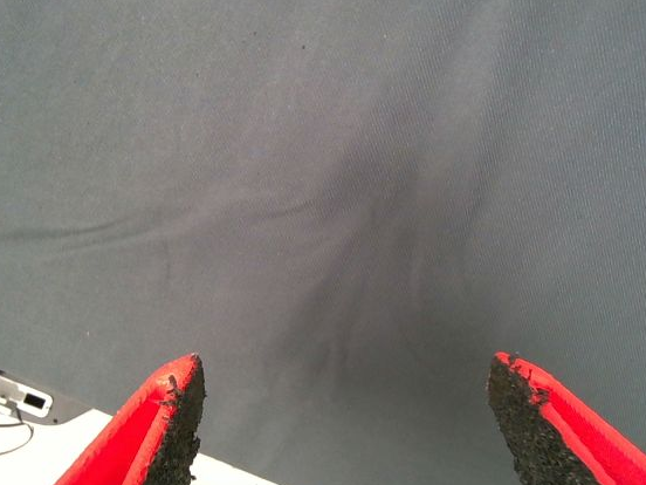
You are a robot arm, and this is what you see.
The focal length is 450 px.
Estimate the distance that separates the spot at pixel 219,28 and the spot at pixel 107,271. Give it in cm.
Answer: 11.0 cm
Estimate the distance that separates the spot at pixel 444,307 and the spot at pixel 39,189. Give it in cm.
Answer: 18.1 cm
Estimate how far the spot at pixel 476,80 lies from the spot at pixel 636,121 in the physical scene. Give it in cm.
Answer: 6.8 cm
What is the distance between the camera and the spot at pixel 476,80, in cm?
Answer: 17.6 cm
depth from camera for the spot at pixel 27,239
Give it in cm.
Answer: 18.7 cm
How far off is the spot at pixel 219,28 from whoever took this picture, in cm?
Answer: 16.5 cm
